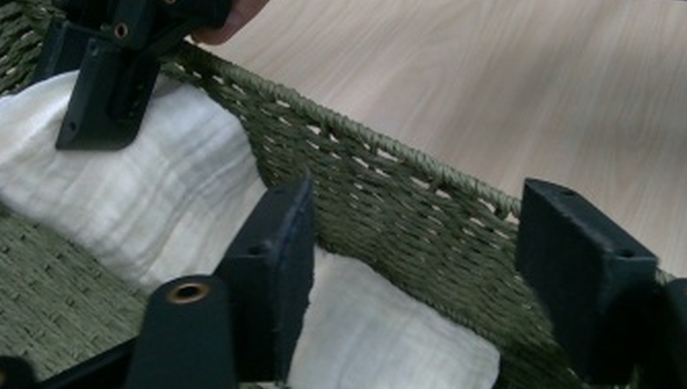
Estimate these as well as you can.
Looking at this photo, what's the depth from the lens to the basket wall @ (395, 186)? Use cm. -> ~19 cm
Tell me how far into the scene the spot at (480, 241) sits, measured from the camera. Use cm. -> ~18 cm
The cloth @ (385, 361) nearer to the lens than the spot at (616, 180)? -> Yes
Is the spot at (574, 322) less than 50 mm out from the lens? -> No
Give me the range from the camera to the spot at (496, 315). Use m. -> ~0.22 m
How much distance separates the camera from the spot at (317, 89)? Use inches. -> ~14 in
